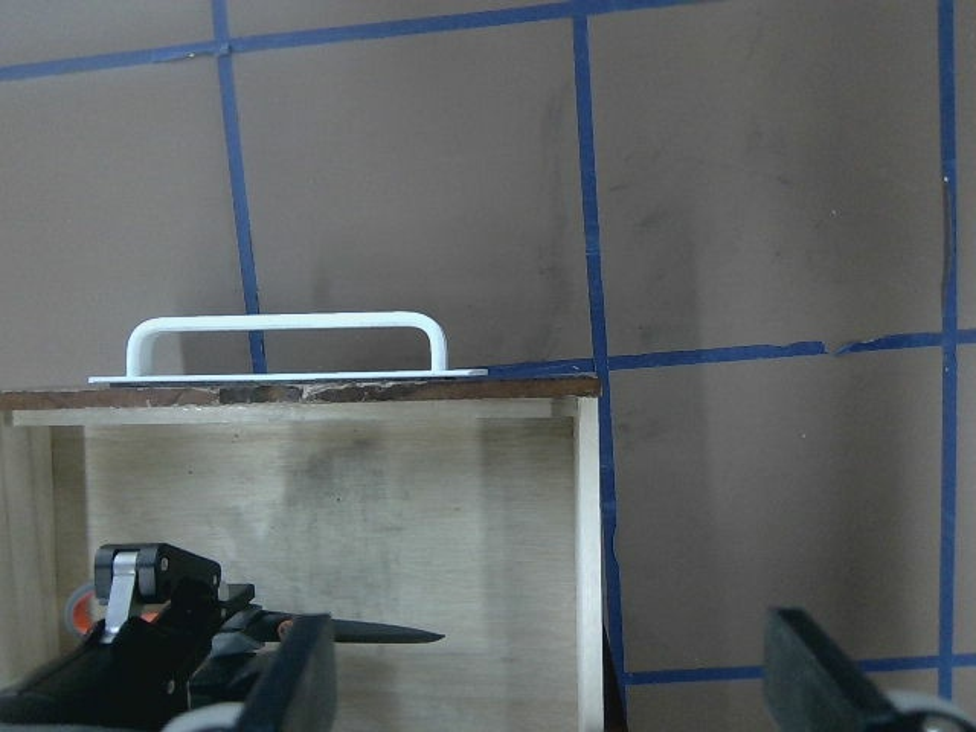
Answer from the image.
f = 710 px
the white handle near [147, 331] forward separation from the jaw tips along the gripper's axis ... 21.6 cm
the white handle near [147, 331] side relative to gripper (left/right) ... left
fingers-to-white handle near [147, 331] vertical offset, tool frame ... 5.7 cm up
